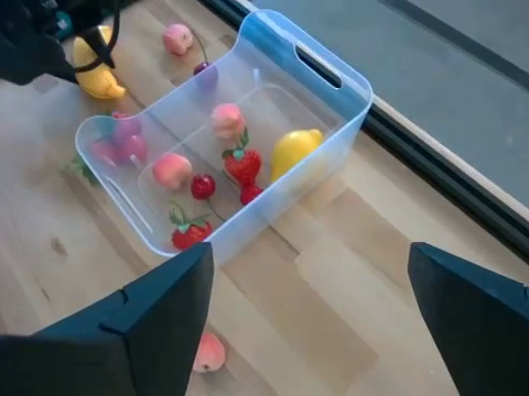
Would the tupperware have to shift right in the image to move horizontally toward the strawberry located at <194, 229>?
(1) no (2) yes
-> 1
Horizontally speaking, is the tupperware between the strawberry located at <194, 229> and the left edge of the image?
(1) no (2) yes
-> 1
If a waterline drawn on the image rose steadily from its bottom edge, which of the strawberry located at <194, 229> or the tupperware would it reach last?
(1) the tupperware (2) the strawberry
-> 1
